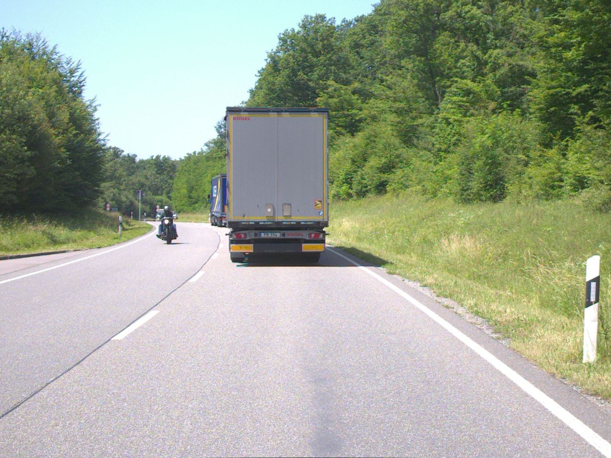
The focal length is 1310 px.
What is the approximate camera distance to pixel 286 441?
27.9 feet

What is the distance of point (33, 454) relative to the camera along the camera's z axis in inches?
320

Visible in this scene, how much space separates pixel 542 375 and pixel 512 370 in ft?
1.38

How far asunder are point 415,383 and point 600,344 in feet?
6.98

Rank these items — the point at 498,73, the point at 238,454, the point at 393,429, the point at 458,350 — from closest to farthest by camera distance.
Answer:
the point at 238,454, the point at 393,429, the point at 458,350, the point at 498,73

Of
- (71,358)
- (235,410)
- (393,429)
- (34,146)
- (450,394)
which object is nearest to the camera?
(393,429)

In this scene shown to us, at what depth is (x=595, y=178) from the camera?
144 feet

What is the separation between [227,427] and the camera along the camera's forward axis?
9037 mm

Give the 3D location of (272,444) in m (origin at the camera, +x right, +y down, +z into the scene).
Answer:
(-0.21, 1.37, 8.35)

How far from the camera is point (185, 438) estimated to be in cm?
864

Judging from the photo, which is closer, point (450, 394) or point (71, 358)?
point (450, 394)

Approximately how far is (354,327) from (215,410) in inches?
275

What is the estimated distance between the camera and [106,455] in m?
8.02

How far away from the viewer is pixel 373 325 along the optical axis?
16738mm

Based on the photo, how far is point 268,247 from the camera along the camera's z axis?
105 feet

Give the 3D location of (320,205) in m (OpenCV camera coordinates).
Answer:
(0.37, -0.57, 31.87)

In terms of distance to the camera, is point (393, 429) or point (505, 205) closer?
point (393, 429)

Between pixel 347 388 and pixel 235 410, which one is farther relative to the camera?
pixel 347 388

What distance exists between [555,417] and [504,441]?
1217mm

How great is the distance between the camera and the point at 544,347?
13.7 m

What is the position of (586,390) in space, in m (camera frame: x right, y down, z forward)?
(2.34, 1.34, 10.94)

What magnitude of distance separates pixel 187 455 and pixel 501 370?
4968 millimetres

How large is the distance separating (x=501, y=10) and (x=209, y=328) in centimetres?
6394
